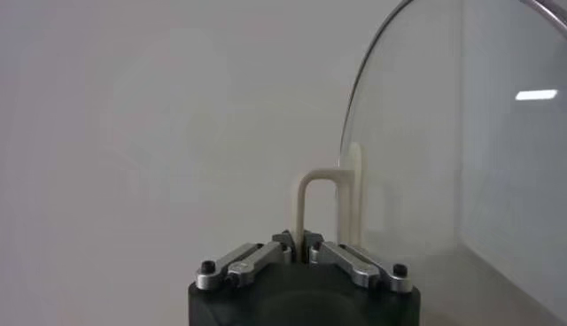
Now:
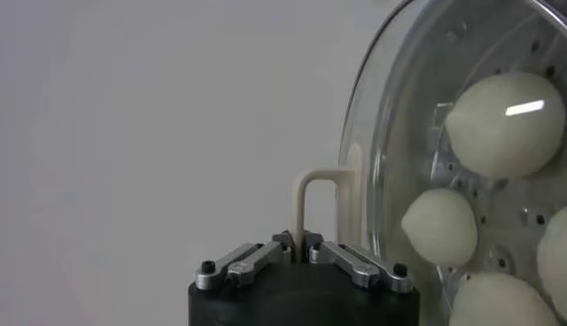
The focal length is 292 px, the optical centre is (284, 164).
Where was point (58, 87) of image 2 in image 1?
out of view
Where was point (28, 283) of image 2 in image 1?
[70, 89]
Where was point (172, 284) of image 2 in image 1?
[190, 75]
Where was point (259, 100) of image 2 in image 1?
out of view
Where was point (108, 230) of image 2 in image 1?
[123, 29]
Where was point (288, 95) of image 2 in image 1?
out of view
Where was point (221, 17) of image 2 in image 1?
out of view
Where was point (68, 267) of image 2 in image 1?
[98, 70]
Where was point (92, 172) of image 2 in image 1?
out of view
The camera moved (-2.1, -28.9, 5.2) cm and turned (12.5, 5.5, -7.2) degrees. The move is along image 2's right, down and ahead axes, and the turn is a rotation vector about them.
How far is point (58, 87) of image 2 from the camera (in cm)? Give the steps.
Match in image 1: out of view, so can't triangulate
Depth by eye ≈ 49.6 cm
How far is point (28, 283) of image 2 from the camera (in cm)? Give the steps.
Match in image 1: (70, 89)
Lens distortion: small
Without the rotation = (70, 89) rotated by (-12.5, -5.5, 7.2) degrees = (42, 122)
Disparity in y = 122 - 283 = -161 px
Pixels from centre = 122 - 164 = -42 px
Depth = (focal length × move down - pixels from centre × move ahead) / disparity = (292 × (-28.9) - (-42) × 5.2) / (-161) = (-8438.8 - (-218.4)) / (-161) = -8220.4 / (-161) = 51.1 cm
